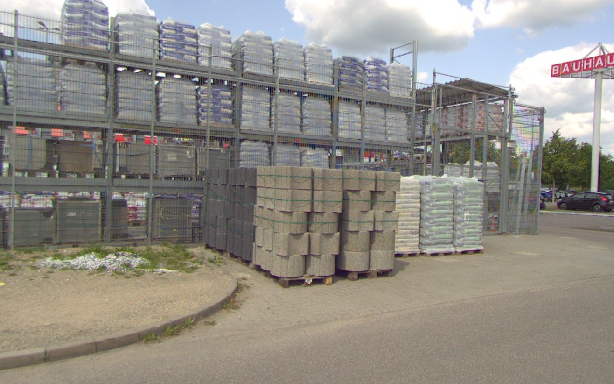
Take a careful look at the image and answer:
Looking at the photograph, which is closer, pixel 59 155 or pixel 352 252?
pixel 352 252

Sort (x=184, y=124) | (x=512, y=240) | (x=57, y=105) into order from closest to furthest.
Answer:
(x=57, y=105) < (x=184, y=124) < (x=512, y=240)

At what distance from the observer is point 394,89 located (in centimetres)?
1333

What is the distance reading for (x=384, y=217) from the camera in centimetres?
741

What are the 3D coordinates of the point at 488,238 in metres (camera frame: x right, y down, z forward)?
(4.91, 1.21, 12.56)

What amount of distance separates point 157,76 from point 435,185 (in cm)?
636

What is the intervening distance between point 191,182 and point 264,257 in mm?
3609

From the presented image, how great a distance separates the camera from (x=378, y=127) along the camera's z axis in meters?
13.0

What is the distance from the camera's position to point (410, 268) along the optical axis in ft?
25.9

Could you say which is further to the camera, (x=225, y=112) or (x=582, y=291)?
(x=225, y=112)

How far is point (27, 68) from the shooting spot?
8.57 meters

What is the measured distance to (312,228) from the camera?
21.6 ft

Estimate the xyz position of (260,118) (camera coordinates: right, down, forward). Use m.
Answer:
(-1.12, -1.68, 11.01)

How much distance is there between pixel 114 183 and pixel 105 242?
4.11 ft

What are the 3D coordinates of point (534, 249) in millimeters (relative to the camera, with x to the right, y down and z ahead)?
(5287, 1272, 10812)

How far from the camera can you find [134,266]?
667cm

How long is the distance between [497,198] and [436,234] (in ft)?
19.4

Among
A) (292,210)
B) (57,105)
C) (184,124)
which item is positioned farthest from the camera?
(184,124)

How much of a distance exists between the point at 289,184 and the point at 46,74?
5.76m

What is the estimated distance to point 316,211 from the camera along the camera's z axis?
661cm

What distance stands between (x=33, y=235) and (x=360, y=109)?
25.6ft

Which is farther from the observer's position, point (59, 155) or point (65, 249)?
point (59, 155)

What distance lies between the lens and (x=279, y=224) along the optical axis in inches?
252
